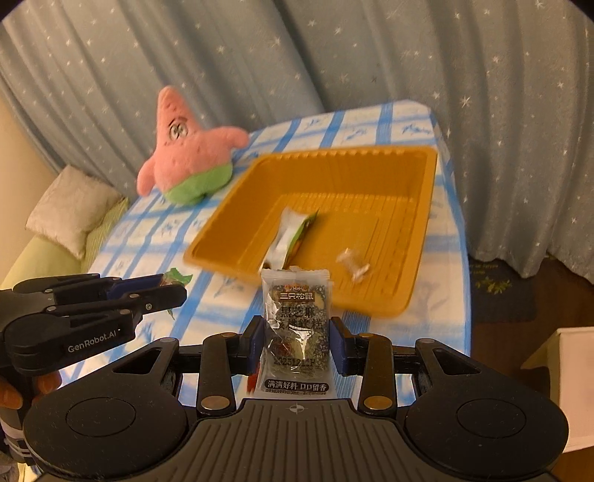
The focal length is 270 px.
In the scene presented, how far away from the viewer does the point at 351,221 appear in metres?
0.351

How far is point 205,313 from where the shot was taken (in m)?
0.353

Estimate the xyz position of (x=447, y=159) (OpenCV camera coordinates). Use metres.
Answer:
(0.339, -0.218, 0.532)

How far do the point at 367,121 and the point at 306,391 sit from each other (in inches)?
22.01

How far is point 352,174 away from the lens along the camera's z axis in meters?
0.357

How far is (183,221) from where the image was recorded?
1.730 ft

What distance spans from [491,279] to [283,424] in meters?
1.189

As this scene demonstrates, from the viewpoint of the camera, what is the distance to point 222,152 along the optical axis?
0.510 metres

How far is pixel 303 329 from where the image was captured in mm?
134

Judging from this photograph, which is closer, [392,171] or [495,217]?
[392,171]

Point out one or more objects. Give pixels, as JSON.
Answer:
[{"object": "clear sesame-cake packet", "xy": [295, 319]}]

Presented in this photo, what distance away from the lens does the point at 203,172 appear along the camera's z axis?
1.620 ft

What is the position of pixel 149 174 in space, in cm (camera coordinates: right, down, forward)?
(-29.8, -16.6, 49.3)

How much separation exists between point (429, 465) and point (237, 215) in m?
0.382

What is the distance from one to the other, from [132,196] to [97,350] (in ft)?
4.517

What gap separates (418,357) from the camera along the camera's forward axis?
0.080 metres

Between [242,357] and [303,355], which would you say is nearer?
[242,357]

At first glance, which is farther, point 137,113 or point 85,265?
point 85,265
